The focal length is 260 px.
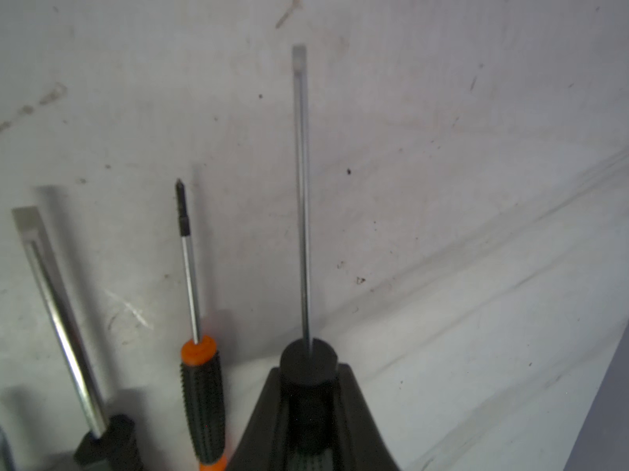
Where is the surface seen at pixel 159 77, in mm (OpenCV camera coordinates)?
(-42, -39, 69)

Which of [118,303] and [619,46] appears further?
[619,46]

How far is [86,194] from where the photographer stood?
0.071 m

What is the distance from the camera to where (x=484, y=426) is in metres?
0.180

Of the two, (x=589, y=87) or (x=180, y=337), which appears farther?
(x=589, y=87)

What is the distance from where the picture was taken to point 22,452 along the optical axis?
84 mm

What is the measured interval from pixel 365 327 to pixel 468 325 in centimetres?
6.4

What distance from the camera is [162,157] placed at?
2.92 inches

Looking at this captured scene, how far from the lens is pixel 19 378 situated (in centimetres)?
7.8

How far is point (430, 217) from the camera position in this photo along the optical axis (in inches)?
4.46

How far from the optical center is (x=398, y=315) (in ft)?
0.405

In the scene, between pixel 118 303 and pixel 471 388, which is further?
pixel 471 388

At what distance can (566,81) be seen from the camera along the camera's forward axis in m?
0.118

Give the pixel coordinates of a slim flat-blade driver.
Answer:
(301, 195)

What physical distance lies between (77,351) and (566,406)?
0.312 metres

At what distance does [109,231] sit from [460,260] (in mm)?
139

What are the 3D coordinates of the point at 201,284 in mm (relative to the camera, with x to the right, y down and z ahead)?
(-38, 15, 88)

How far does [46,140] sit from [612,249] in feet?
0.904
